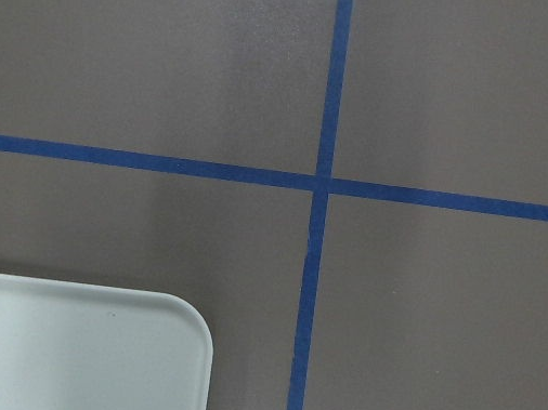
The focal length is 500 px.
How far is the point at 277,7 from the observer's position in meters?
0.33

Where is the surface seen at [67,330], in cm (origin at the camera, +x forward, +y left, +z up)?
(30.1, 12.7, -7.7)

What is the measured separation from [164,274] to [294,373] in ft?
0.34

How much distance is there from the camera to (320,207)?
321mm

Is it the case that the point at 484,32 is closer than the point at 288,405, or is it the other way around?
the point at 288,405

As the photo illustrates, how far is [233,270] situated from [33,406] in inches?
5.79

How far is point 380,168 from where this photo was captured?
0.33 metres

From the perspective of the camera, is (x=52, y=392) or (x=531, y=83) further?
(x=531, y=83)

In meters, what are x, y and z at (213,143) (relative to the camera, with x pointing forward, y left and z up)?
(0.321, 0.039, 0.040)

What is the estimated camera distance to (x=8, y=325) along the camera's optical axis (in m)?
0.30

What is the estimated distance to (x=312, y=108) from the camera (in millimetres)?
327

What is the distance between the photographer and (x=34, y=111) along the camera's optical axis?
316mm

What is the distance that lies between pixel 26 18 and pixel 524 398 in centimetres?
40.1

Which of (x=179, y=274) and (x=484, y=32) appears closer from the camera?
(x=179, y=274)

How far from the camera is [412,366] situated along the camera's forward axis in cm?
31.4

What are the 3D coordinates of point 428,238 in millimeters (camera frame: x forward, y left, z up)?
(322, -98, -22)

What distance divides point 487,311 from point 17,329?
0.29 metres

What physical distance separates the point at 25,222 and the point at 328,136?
200 mm

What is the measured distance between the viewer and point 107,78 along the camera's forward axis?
1.053 feet

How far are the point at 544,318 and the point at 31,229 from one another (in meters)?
0.33

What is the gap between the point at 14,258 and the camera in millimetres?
306
